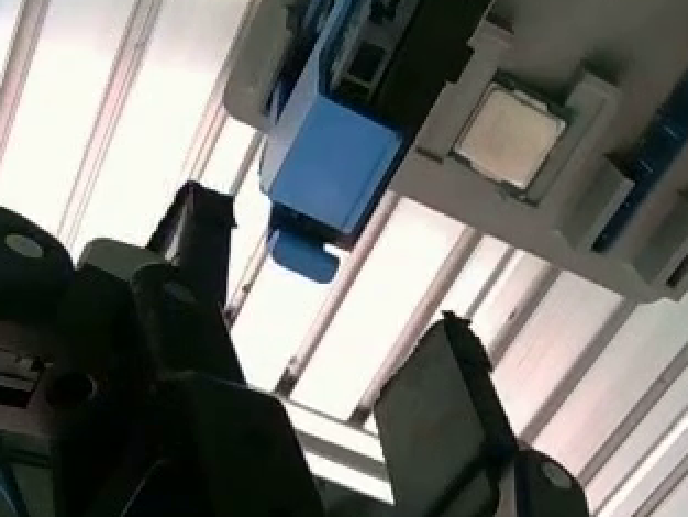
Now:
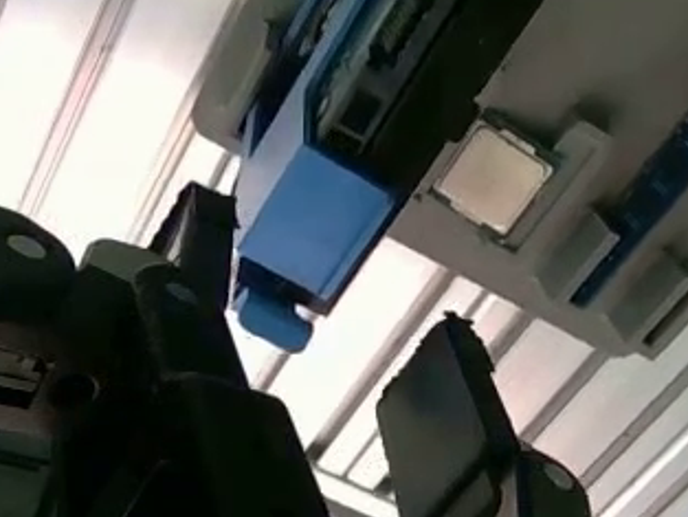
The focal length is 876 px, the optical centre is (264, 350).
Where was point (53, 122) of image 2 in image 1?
[96, 117]
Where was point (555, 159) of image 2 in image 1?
[567, 114]
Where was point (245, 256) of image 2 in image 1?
[276, 202]
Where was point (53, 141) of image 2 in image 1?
[97, 136]
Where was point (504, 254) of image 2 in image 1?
[525, 208]
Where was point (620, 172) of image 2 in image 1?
[634, 122]
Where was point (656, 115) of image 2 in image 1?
[661, 65]
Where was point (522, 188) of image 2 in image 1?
[536, 144]
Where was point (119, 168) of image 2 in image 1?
[159, 156]
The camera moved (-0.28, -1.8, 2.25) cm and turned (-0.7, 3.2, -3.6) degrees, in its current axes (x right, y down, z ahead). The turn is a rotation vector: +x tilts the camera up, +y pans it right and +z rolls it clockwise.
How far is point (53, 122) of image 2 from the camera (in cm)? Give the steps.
Match in image 1: (96, 117)
Lens distortion: small
With the camera's turn undone = (96, 117) rotated by (0.7, -3.2, 3.6) degrees = (60, 91)
Parallax in y = 91 − 122 = -31 px
Pixels from centre = 91 − 350 = -259 px
Depth = (focal length × move down − pixels from centre × move ahead) / parallax = (876 × (-1.8) − (-259) × 2.25) / (-31) = (-1576.8 − (-582.75)) / (-31) = -994.05 / (-31) = 32.1 cm
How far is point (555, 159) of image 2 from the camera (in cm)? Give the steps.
Match in image 1: (567, 114)
Lens distortion: small
With the camera's turn undone = (567, 114) rotated by (0.7, -3.2, 3.6) degrees = (528, 125)
Parallax in y = 125 − 159 = -34 px
Pixels from centre = 125 − 350 = -225 px
Depth = (focal length × move down − pixels from centre × move ahead) / parallax = (876 × (-1.8) − (-225) × 2.25) / (-34) = (-1576.8 − (-506.25)) / (-34) = -1070.55 / (-34) = 31.5 cm
